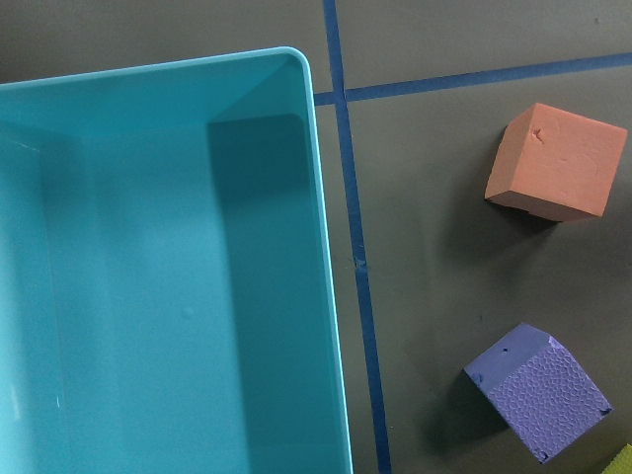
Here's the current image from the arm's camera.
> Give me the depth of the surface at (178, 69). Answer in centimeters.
27.1 cm
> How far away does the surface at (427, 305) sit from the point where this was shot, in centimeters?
36.3 cm
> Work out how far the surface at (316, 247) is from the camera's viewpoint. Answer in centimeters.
36.6 cm
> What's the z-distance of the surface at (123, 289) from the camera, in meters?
0.372 m
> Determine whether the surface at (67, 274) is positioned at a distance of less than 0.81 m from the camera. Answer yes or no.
yes
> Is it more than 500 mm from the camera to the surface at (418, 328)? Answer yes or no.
no
